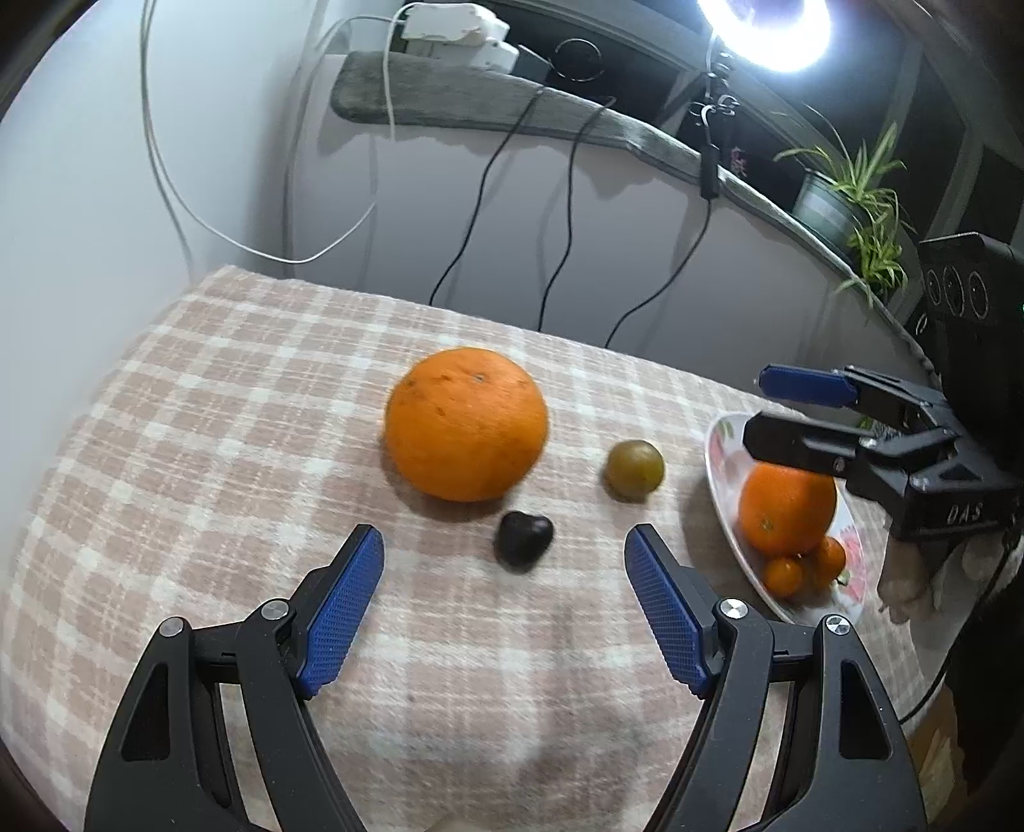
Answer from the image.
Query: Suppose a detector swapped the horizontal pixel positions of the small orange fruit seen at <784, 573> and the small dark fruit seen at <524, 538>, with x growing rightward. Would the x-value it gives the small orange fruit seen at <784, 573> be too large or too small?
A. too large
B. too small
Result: B
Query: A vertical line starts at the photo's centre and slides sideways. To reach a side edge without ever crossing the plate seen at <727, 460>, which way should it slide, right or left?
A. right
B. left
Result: B
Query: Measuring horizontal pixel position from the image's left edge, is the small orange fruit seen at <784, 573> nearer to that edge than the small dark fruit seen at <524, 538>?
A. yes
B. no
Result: B
